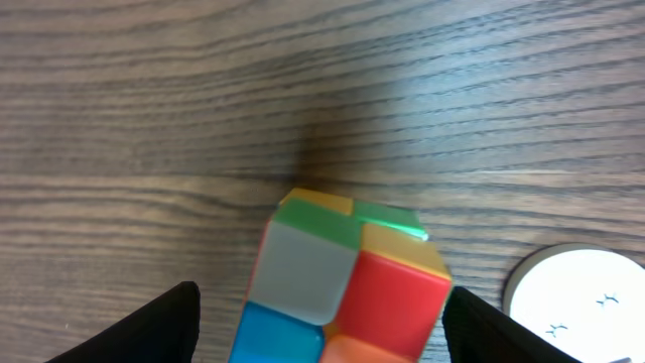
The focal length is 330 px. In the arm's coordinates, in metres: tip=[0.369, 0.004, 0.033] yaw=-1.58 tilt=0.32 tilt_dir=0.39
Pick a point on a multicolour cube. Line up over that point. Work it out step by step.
Multicolour cube: pixel (348, 292)
Going straight down, the gripper lands at: (320, 298)
Error right in the picture: about 0.008 m
Error up in the picture: about 0.006 m
Picture right, in the arm's axes = (cos(yaw), sin(yaw)) = (cos(-1.58), sin(-1.58)) = (-0.009, -1.000)
Picture up, in the arm's axes = (-sin(yaw), cos(yaw)) = (1.000, -0.009)
Move = error right * picture right + error up * picture up = 0.008 * (-0.009, -1.000) + 0.006 * (1.000, -0.009) = (0.006, -0.008) m
Goal = tip + move = (0.369, 0.004) + (0.006, -0.008) = (0.375, -0.004) m
Distance to move = sqrt(0.006^2 + (-0.008)^2) = 0.010 m
Lined up to begin with (within 0.02 m)? 0.010 < 0.02, so yes
